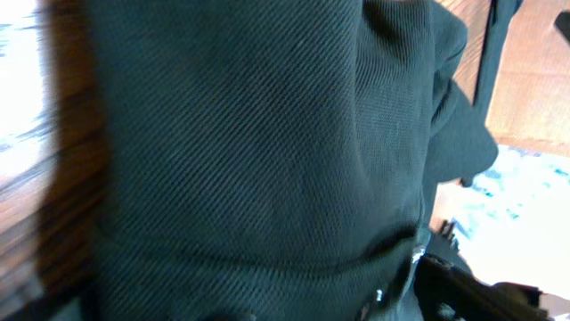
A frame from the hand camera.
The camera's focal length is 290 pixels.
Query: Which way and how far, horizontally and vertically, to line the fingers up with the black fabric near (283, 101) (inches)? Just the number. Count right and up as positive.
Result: (+0.0, +2.1)
